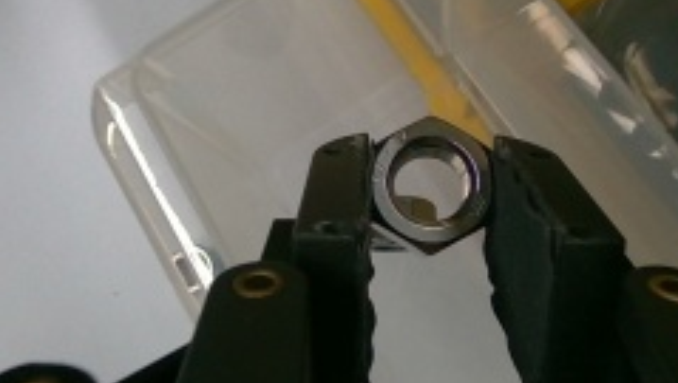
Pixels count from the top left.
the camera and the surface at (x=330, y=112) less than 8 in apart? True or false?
false
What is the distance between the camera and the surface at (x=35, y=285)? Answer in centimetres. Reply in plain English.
The surface at (x=35, y=285) appears at a camera distance of 31.8 cm.
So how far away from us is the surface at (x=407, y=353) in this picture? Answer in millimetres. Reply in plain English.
The z-distance from the camera to the surface at (x=407, y=353) is 285 mm.
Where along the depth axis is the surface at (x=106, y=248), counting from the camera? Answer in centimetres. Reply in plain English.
The surface at (x=106, y=248) has a depth from the camera of 31.7 cm.
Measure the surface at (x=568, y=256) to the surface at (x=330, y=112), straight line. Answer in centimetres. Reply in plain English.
distance from the surface at (x=568, y=256) to the surface at (x=330, y=112) is roughly 24.9 cm
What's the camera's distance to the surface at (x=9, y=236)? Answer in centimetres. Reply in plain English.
Looking through the camera, the surface at (x=9, y=236) is about 32.6 cm away.
